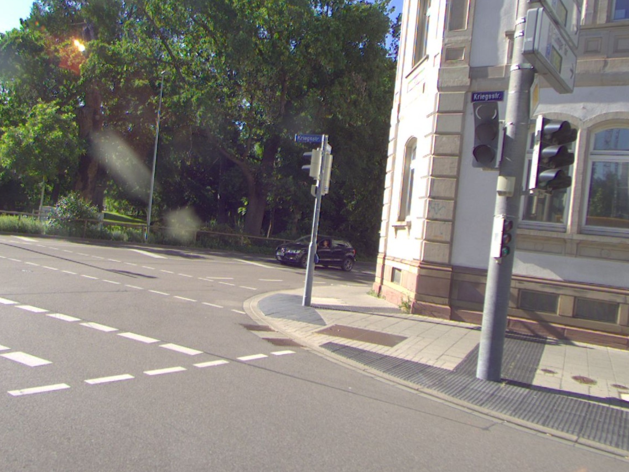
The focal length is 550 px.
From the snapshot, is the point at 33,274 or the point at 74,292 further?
the point at 33,274

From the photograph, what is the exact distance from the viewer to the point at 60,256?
610 inches

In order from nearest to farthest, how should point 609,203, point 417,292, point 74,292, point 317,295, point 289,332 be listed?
point 289,332
point 74,292
point 609,203
point 417,292
point 317,295

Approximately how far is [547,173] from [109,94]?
38.1m

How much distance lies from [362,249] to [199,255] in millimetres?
16127

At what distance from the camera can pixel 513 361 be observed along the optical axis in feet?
26.9

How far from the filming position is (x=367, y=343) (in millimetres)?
8346

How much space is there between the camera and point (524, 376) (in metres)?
7.49

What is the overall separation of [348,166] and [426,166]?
62.9ft

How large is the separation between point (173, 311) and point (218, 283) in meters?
5.71

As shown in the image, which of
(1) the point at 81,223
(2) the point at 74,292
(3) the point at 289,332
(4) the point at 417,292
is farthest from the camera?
(1) the point at 81,223

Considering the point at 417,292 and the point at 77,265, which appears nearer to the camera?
the point at 417,292

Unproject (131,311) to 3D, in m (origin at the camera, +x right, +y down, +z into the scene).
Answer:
(-2.93, 1.16, 8.45)

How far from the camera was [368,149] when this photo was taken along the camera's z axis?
3400 centimetres

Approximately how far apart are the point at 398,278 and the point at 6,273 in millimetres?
8989

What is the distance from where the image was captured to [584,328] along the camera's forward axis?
1037cm

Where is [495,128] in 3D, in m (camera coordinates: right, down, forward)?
(2.21, -1.29, 7.11)

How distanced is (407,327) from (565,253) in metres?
3.21

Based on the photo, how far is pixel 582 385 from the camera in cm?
730

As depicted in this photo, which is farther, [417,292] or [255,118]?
[255,118]

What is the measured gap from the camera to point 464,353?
834 centimetres

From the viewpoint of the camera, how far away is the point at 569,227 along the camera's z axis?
10.6m

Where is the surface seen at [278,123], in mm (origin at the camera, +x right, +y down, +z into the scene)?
(-2152, -6313, 31585)
